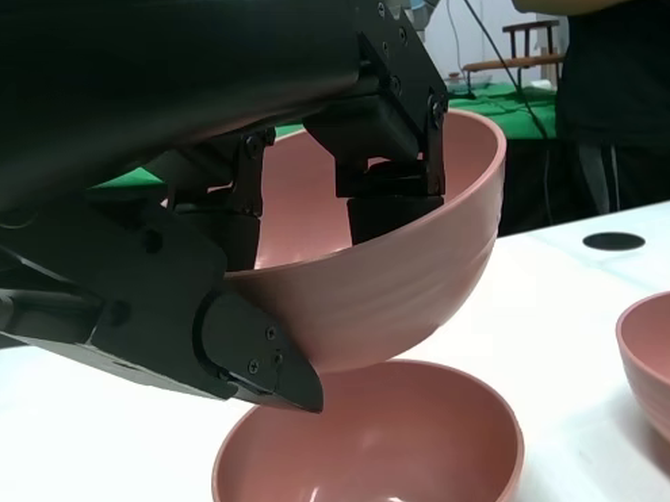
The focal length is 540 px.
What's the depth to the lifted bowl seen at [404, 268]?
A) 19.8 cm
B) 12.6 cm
B) 12.6 cm
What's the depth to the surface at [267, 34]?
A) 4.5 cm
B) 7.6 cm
B) 7.6 cm
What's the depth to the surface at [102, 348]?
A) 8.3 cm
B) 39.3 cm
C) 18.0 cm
A) 8.3 cm
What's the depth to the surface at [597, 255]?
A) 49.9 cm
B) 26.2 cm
A) 49.9 cm
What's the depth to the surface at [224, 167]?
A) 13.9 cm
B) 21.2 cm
A) 13.9 cm
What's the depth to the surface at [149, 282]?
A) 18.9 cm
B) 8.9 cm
B) 8.9 cm
